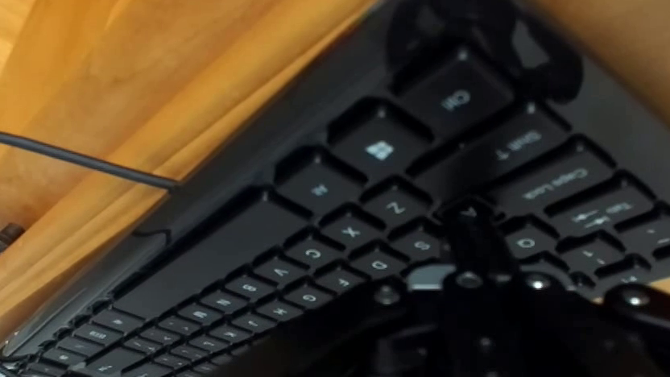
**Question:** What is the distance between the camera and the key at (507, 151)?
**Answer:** 13.5 cm

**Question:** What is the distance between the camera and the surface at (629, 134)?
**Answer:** 13.0 cm

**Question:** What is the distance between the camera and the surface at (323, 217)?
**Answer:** 17.1 cm

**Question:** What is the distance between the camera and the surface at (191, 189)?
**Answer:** 17.6 cm

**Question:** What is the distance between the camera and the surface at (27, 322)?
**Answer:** 29.5 cm

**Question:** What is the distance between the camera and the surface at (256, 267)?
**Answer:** 19.9 cm

